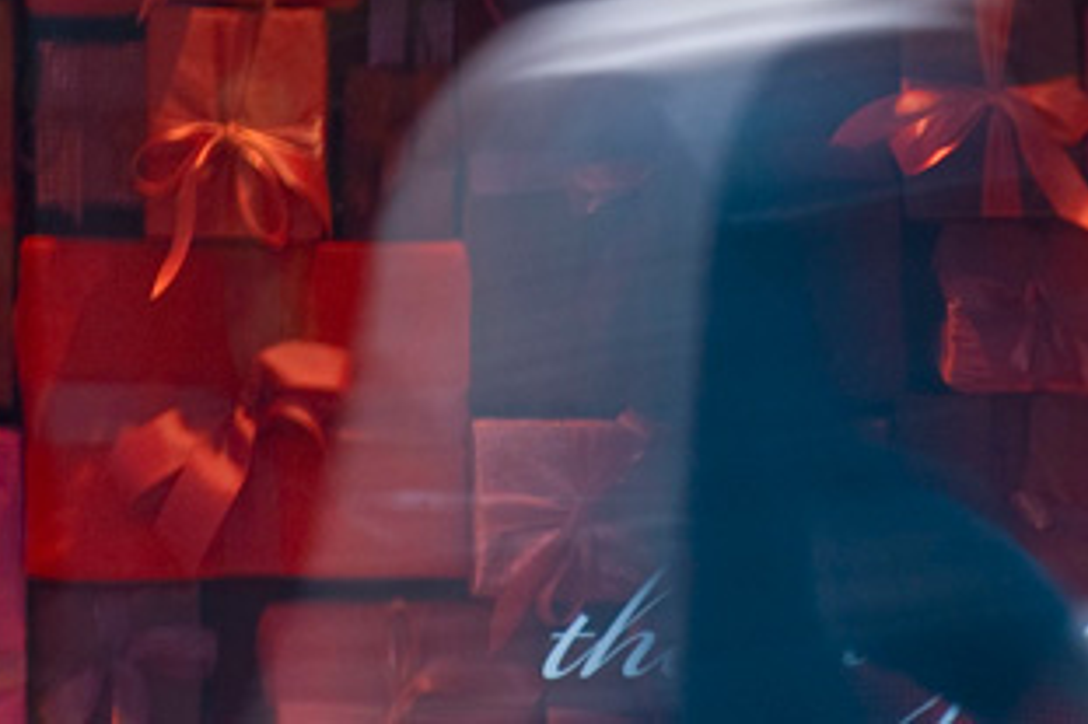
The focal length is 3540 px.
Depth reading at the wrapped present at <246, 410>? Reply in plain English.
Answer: Looks like 3.89 m.
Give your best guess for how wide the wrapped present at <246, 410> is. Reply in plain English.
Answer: It measures about 0.49 m.
